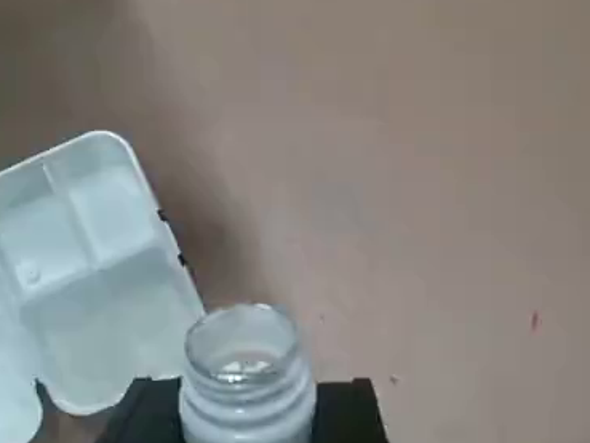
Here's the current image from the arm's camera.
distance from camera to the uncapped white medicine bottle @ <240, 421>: 4.6in
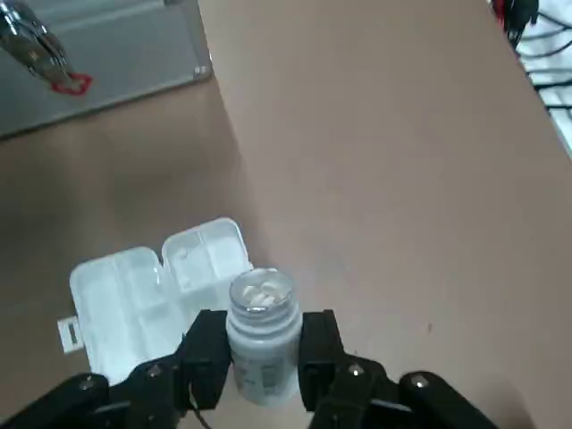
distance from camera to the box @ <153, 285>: 12.3in
